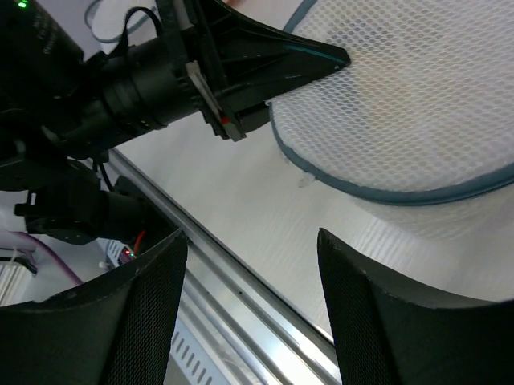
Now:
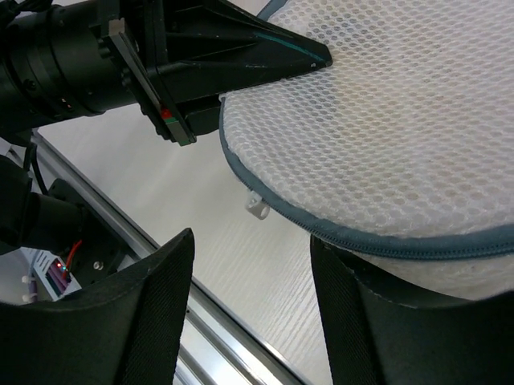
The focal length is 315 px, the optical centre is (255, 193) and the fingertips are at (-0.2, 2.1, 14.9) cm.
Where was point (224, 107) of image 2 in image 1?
[273, 111]
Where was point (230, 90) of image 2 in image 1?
[274, 96]
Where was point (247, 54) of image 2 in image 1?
[284, 67]
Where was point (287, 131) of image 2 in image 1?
[326, 124]
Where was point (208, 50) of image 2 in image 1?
[252, 66]
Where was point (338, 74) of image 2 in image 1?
[357, 72]
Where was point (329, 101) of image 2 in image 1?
[353, 95]
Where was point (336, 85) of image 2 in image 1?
[356, 81]
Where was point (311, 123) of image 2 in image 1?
[342, 115]
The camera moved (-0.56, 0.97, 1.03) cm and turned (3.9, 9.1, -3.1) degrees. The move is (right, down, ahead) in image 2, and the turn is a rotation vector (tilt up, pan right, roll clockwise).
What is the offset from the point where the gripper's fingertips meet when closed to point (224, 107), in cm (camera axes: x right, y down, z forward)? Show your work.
In image 1: (273, 111)
Lens distortion: small
With the camera's turn undone = (273, 111) rotated by (-3.9, -9.1, 3.1) degrees = (227, 133)
Parallax in y = 133 - 107 = 26 px
Pixels from centre = 133 - 193 = -60 px
Depth = (focal length * move down - pixels from centre * move ahead) / parallax = (315 * 0.97 - (-60) * 1.03) / 26 = (305.55 - (-61.8)) / 26 = 367.35 / 26 = 14.1 cm
Right of the camera = (x - centre x) * depth / focal length = (224 - 255) * 14.1 / 315 = -1.4 cm
Down from the camera = (y - centre y) * depth / focal length = (107 - 193) * 14.1 / 315 = -3.8 cm
From the fingertips = (right, down, depth) - fingertips = (-1.4, -3.8, 14.1) - (-0.2, 2.1, 14.9) = (-1.2, -5.9, -0.8) cm
If I closed now, would that point be between the fingertips? no
